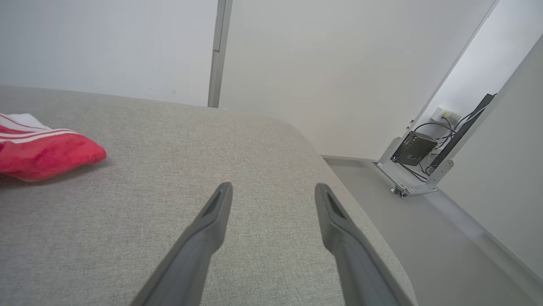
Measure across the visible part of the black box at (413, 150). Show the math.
Physical span ≈ 20.2 cm
Opposite edges: (404, 163), (425, 134)
Apparent span = sqrt((425 - 404)^2 + (163 - 134)^2) = 36 px
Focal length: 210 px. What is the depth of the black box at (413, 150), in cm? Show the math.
Depth = focal length * physical span / apparent span = 210 * 20.2 / 36 = 117.8 cm
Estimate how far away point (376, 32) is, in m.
0.665
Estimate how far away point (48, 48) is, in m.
0.478
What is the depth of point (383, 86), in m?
0.805
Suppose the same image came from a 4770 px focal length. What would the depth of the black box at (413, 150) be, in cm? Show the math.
Depth = focal length * physical span / apparent span = 4770 * 20.2 / 36 = 2676.5 cm
